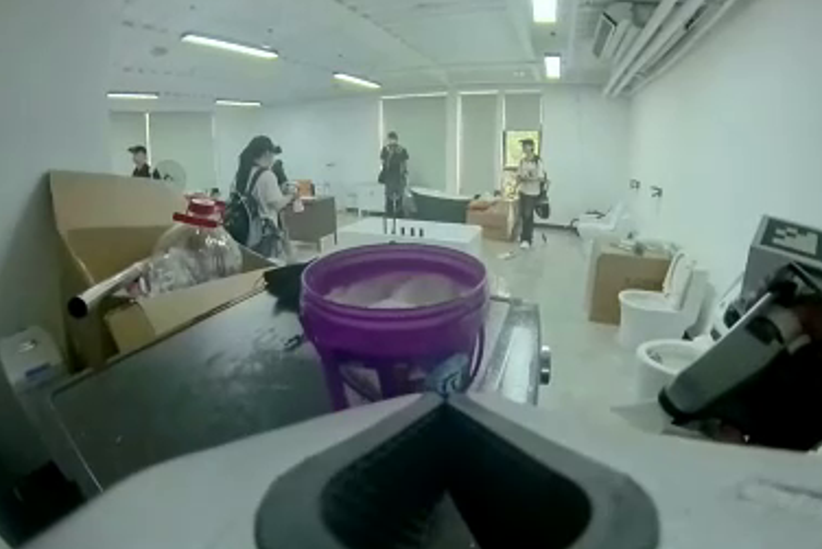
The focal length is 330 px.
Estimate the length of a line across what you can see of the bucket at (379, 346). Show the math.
Real size: about 14.0 cm
Opposite edges: (307, 334), (487, 308)
Size in the image = sqrt((487 - 307)^2 + (334 - 308)^2) = 182 px
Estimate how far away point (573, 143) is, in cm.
451.1
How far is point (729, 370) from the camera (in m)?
0.14
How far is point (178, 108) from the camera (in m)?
4.14
